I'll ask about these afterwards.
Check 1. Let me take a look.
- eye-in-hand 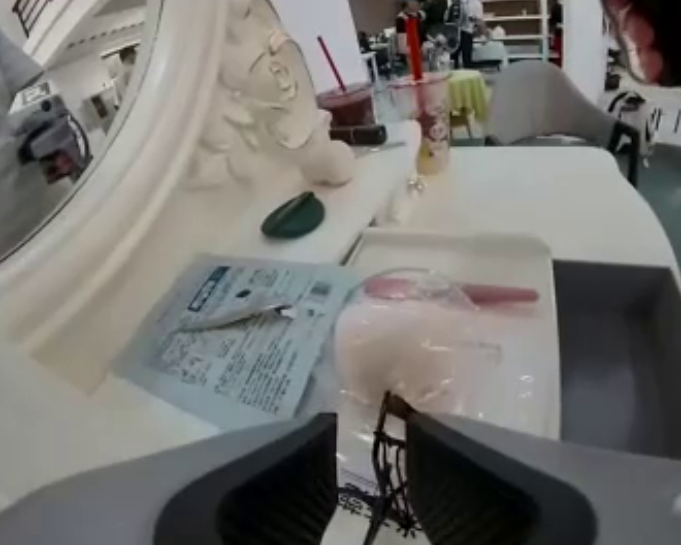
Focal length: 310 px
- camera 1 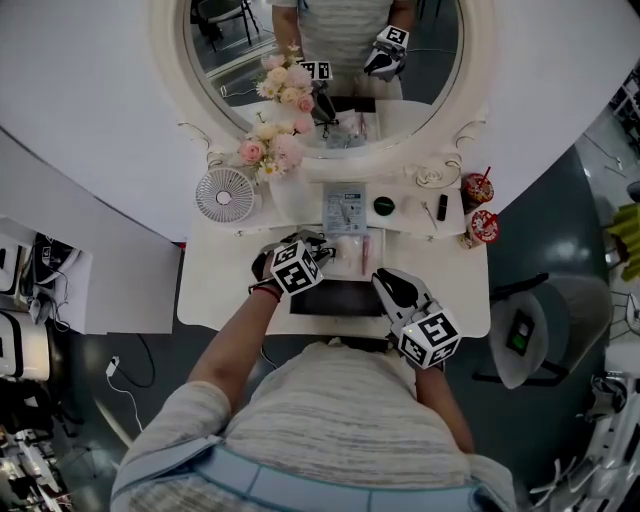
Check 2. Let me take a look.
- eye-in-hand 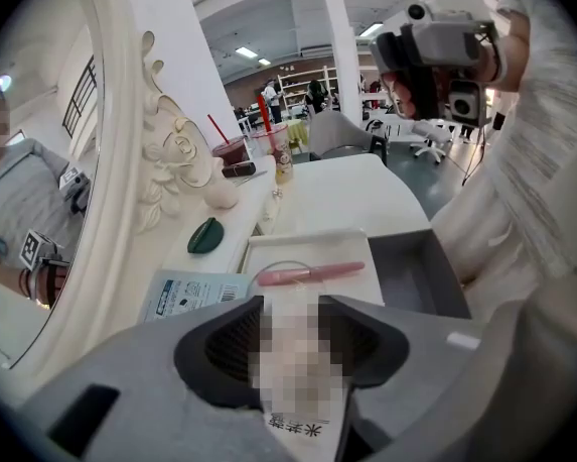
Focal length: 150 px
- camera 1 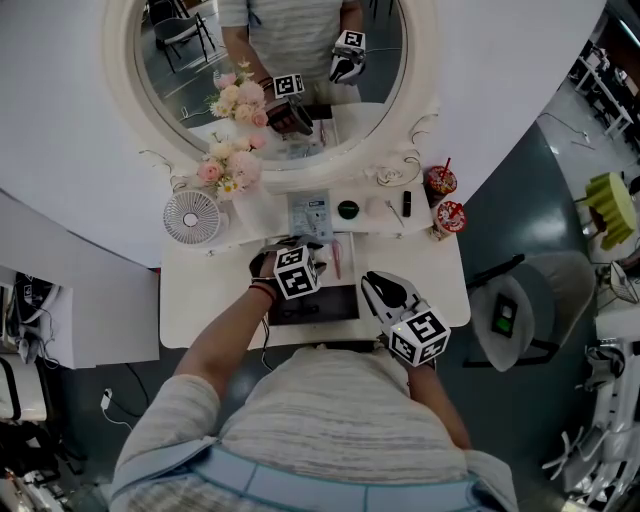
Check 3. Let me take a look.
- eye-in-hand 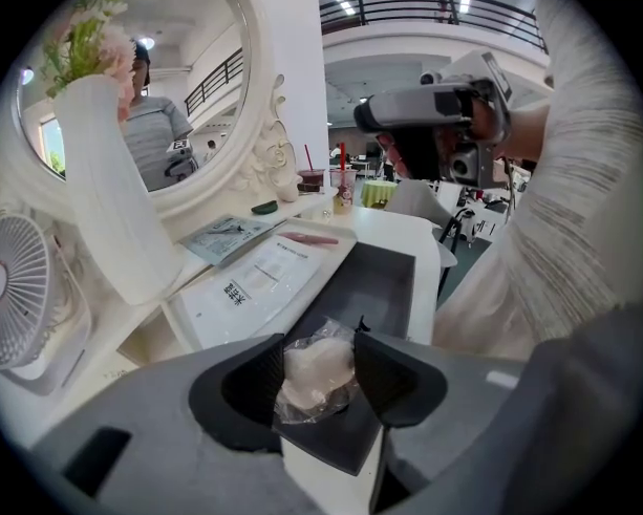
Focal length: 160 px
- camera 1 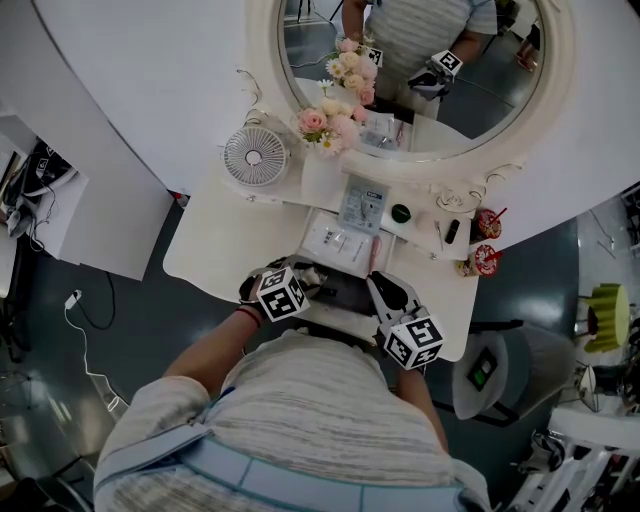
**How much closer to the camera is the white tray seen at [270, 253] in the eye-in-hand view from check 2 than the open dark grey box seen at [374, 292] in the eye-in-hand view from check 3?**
0.055m

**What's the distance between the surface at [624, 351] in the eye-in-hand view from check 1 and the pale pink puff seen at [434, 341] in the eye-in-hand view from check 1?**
0.164m

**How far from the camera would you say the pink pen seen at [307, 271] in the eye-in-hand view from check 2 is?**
0.146m

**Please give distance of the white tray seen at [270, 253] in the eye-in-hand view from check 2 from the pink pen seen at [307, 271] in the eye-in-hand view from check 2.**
0.051m

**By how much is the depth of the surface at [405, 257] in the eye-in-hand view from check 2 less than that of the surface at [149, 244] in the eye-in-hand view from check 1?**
0.031m

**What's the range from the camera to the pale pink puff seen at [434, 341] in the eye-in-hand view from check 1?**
0.145m

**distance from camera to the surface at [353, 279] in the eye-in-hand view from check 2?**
0.134m

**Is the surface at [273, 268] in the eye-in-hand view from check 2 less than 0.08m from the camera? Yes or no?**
No

